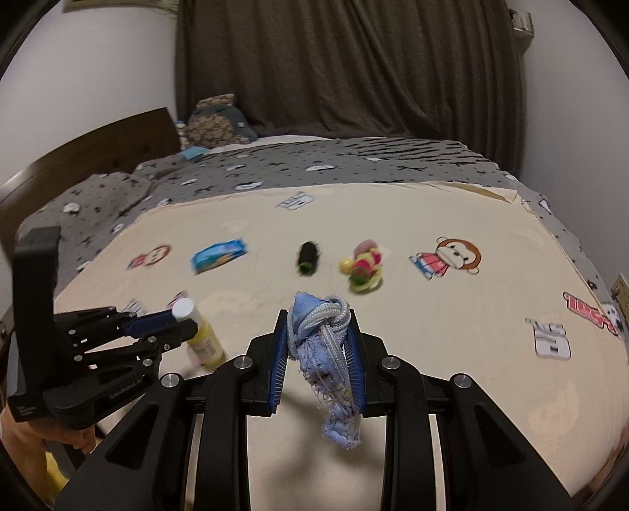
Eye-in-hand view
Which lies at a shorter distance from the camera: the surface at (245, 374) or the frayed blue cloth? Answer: surface at (245, 374)
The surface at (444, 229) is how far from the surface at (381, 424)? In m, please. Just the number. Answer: 0.335
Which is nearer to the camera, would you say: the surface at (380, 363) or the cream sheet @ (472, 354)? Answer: surface at (380, 363)
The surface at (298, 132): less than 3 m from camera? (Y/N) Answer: Y
